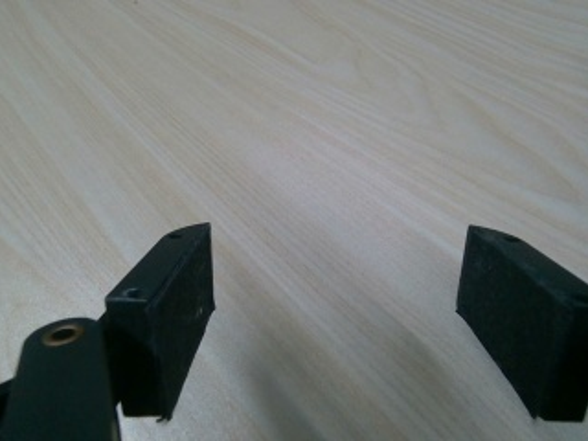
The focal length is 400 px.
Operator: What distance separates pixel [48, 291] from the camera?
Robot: ~5.3 inches
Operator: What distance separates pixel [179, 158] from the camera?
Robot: ~6.5 inches
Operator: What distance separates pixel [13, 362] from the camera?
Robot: ~4.8 inches
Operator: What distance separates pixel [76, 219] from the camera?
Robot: ~6.0 inches
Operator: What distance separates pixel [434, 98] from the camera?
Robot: ~6.9 inches
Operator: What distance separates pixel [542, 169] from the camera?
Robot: ~5.9 inches
